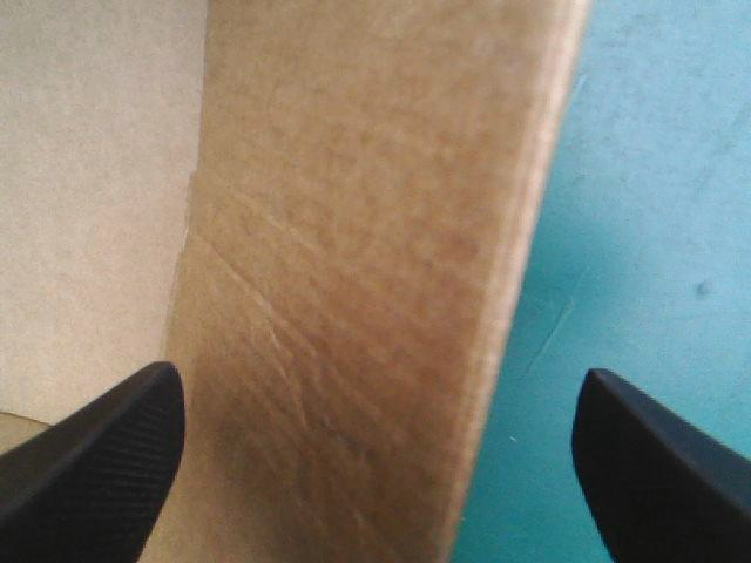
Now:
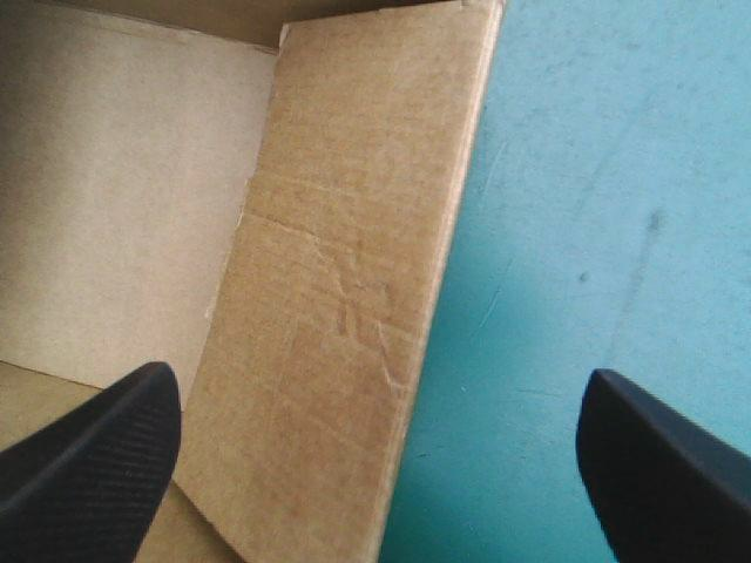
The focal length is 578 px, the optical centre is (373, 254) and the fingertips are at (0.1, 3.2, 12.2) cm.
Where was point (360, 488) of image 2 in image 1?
out of view
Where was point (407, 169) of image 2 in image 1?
[400, 226]
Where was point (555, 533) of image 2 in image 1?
out of view
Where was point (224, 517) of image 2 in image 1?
out of view
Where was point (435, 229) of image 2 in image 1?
[457, 378]
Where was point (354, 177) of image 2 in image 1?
[315, 216]
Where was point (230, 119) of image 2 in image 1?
[151, 55]
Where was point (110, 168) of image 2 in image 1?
[1, 136]
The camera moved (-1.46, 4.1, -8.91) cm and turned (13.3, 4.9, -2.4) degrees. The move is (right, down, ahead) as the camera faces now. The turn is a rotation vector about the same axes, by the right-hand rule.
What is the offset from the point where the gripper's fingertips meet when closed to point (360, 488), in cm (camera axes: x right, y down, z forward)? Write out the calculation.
Same point in image 1: out of view, so can't triangulate
Depth by eye ≈ 15.4 cm
Right of the camera = (x − centre x) × depth / focal length = (360 − 373) × 15.4 / 578 = -0.3 cm
Down from the camera = (y − centre y) × depth / focal length = (488 − 254) × 15.4 / 578 = 6.2 cm
From the fingertips = (right, down, depth) − fingertips = (-0.3, 6.2, 15.4) − (0.1, 3.2, 12.2) = (-0.4, 3.0, 3.2) cm
Would the fingertips close on that exact spot? no
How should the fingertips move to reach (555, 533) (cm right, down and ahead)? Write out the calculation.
Same point in image 1: out of view, so can't triangulate
Depth by eye ≈ 25.2 cm
Right of the camera ≈ 7.8 cm
Down from the camera ≈ 12.0 cm
From the fingertips = (right, down, depth) − fingertips = (7.8, 12.0, 25.2) − (0.1, 3.2, 12.2) = (7.7, 8.8, 13.0) cm
Would the fingertips close on that exact spot? no
